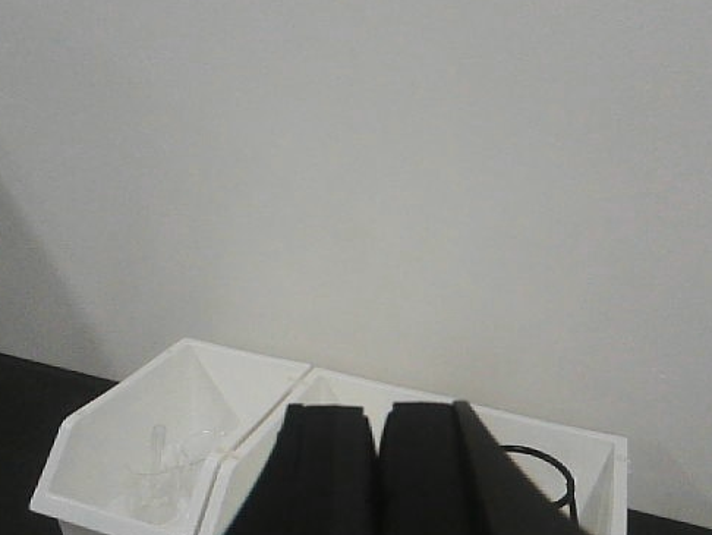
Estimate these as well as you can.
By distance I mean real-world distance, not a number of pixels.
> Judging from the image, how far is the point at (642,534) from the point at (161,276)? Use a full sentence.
The distance of the point at (642,534) from the point at (161,276) is about 0.588 m.
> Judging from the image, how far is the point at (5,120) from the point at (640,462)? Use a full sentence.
The distance of the point at (5,120) from the point at (640,462) is about 0.808 m.
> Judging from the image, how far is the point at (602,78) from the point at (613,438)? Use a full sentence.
The distance of the point at (602,78) from the point at (613,438) is about 0.322 m.
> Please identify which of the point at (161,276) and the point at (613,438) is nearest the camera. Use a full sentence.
Depth-wise, of the point at (161,276) and the point at (613,438), the nearer is the point at (613,438).
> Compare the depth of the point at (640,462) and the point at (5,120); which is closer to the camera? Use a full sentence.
Between the point at (640,462) and the point at (5,120), the one that comes first in depth is the point at (640,462).
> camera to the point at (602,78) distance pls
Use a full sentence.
As far as I can tell, the point at (602,78) is 0.624 m from the camera.
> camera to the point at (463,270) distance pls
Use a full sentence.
As far as I can tell, the point at (463,270) is 0.724 m from the camera.
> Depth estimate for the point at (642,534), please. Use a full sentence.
The point at (642,534) appears at a camera distance of 0.701 m.
